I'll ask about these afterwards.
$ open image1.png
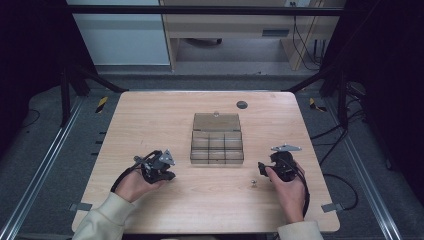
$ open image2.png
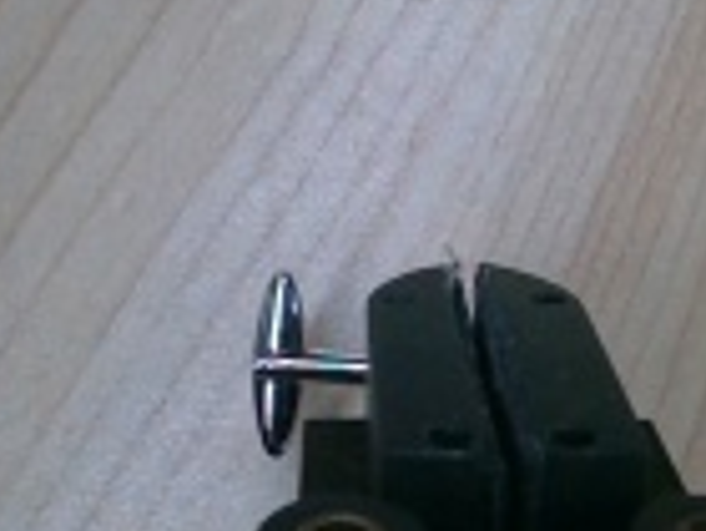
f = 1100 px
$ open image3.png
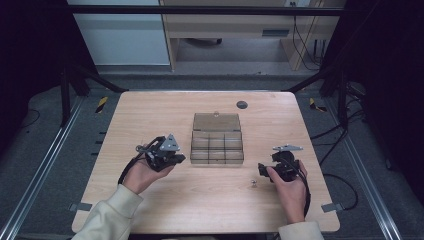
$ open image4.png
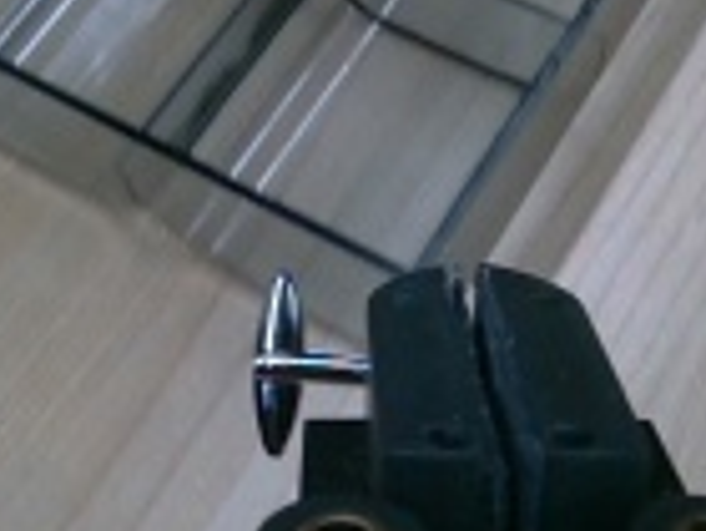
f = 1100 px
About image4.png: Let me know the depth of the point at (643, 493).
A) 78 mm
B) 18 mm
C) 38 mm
A)
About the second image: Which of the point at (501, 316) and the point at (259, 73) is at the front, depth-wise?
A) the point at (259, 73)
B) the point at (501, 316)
B)
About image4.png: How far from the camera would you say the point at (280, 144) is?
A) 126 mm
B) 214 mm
B)
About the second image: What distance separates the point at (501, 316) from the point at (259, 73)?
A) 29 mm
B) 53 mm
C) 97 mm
B)
